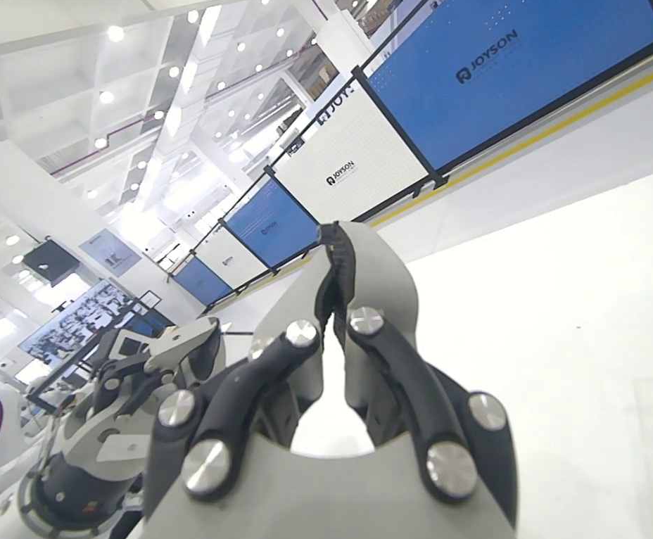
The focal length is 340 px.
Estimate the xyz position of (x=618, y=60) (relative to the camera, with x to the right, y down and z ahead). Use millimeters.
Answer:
(1604, -1149, 1595)

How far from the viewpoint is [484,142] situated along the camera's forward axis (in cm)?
217.4

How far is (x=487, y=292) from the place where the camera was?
1.447 feet

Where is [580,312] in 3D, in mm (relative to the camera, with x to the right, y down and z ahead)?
(270, 44, 324)

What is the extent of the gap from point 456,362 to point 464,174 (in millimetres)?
2248

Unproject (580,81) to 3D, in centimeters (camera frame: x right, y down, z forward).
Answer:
(149.5, -110.6, 172.5)

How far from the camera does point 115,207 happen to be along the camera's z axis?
6.661 metres

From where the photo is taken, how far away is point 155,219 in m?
6.787

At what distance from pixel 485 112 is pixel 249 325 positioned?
111.43 inches

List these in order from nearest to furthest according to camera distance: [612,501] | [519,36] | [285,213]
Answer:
[612,501] < [519,36] < [285,213]

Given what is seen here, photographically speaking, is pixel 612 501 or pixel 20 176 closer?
pixel 612 501

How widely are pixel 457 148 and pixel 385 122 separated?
578mm

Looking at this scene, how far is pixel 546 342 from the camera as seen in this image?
330mm

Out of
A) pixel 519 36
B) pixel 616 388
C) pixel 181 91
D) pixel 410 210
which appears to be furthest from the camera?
pixel 181 91

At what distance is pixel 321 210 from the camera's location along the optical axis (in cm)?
320.8

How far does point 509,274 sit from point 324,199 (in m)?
2.762

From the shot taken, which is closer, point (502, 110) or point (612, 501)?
point (612, 501)

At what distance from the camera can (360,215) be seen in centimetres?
306.3

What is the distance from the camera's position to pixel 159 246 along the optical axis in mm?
6791

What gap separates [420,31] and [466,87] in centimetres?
46.1

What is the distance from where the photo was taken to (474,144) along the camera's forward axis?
7.239 feet

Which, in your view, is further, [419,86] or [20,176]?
[20,176]

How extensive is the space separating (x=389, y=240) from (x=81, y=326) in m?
4.588
